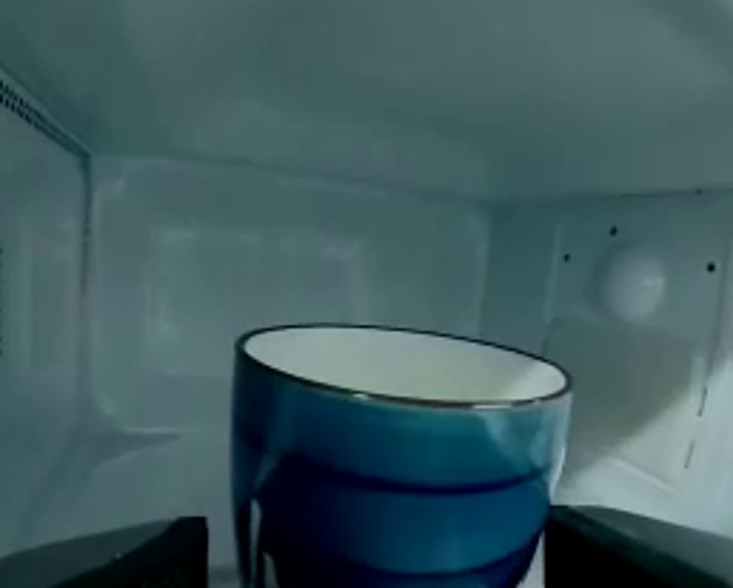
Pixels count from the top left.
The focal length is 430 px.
Input: If you stretched a string from the blue cup at pixel <400, 506> straight to the point at <668, 186>, how long would it be? Measure in metres. A rough figure will do.
Output: 0.20 m
Input: closer one? the blue cup at pixel <400, 506> / the point at <491, 275>
Output: The blue cup at pixel <400, 506>
Input: What distance is the point at <620, 215> from the camera at? Measure in metres. A rough figure will do.
Output: 0.21 m
